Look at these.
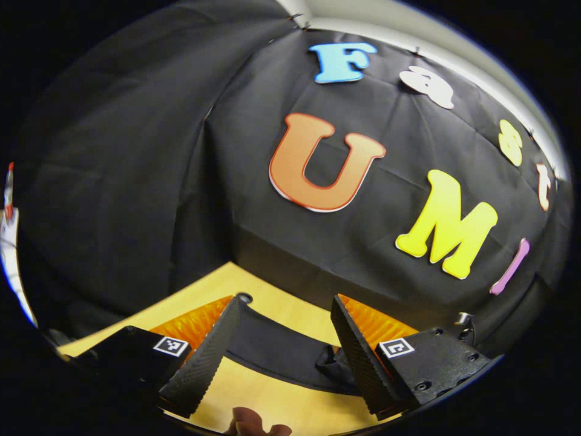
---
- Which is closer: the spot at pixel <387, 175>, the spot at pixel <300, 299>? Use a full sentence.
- When the spot at pixel <387, 175> and the spot at pixel <300, 299> are compared by distance to the camera, the closer is the spot at pixel <387, 175>.
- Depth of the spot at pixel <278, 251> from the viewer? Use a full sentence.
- From the viewpoint of this photo, the spot at pixel <278, 251> is 551 mm away.
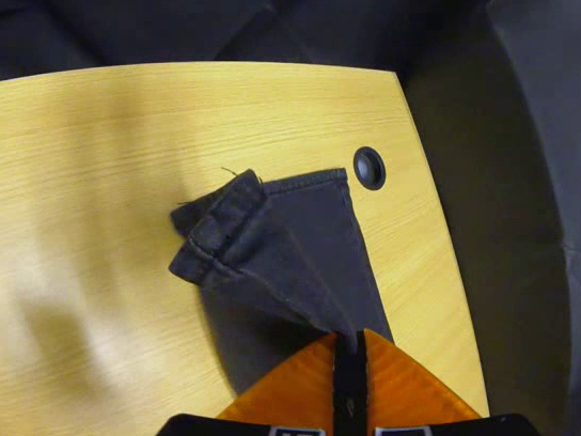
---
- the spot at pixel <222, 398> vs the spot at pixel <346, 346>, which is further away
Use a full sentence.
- Comparing how far the spot at pixel <222, 398> and the spot at pixel <346, 346> are from the camera, the farther is the spot at pixel <222, 398>.
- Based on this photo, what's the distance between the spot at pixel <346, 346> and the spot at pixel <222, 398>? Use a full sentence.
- The actual distance between the spot at pixel <346, 346> and the spot at pixel <222, 398> is close to 170 mm.
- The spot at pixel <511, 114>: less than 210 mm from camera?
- no
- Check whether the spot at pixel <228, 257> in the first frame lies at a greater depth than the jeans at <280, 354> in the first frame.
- yes
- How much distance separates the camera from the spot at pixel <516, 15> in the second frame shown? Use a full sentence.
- The spot at pixel <516, 15> in the second frame shown lies at roughly 254 mm from the camera.
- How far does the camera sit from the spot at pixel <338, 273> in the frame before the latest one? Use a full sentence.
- The spot at pixel <338, 273> in the frame before the latest one appears at a camera distance of 527 mm.
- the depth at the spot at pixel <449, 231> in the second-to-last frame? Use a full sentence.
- In camera coordinates, the spot at pixel <449, 231> in the second-to-last frame has a depth of 424 mm.
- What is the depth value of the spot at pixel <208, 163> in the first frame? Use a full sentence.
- The z-distance from the camera to the spot at pixel <208, 163> in the first frame is 536 mm.
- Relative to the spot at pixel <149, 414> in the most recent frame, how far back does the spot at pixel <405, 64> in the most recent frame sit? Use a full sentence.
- The distance from the camera to the spot at pixel <405, 64> in the most recent frame exceeds that to the spot at pixel <149, 414> in the most recent frame by 254 mm.
